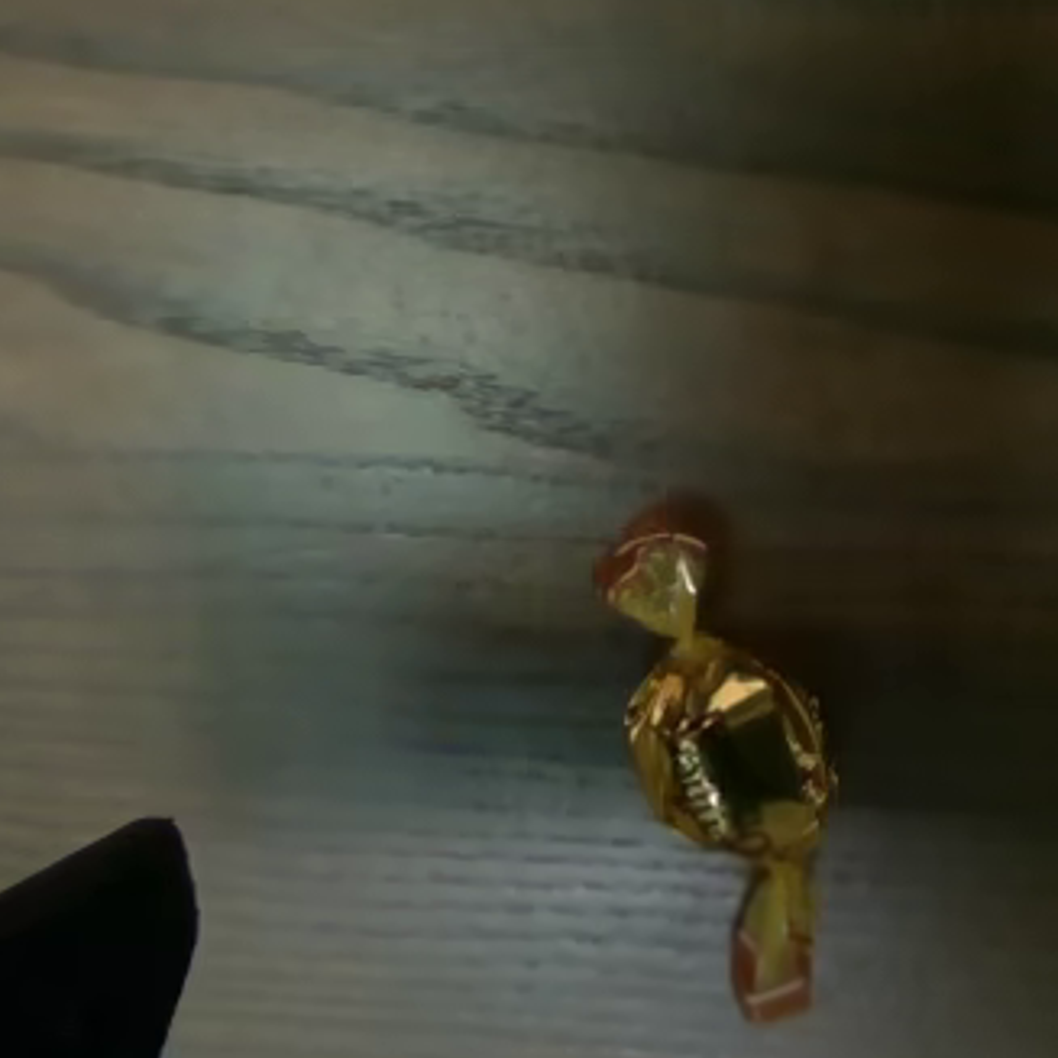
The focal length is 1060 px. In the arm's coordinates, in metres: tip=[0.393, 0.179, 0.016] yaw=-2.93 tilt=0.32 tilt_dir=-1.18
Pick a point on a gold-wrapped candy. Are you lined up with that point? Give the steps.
Gold-wrapped candy: at (723, 758)
Where the gripper would land: (682, 746)
Gap right in the image ~ 0.005 m
Gap up in the image ~ -0.001 m
Image right, in the arm's axes = (cos(yaw), sin(yaw)) = (cos(-2.93), sin(-2.93)) = (-0.978, -0.210)
Image up, in the arm's axes = (-sin(yaw), cos(yaw)) = (0.210, -0.978)
Move = gap right * image right + gap up * image up = 0.005 * (-0.978, -0.210) + (-0.001) * (0.210, -0.978) = (-0.005, 0.000) m
Target = tip + move = (0.393, 0.179) + (-0.005, 0.000) = (0.388, 0.179) m
Length of the move = sqrt((-0.005)**2 + 0.000**2) = 0.005 m
Lined up (within 0.02 m)? 0.005 < 0.02, so yes
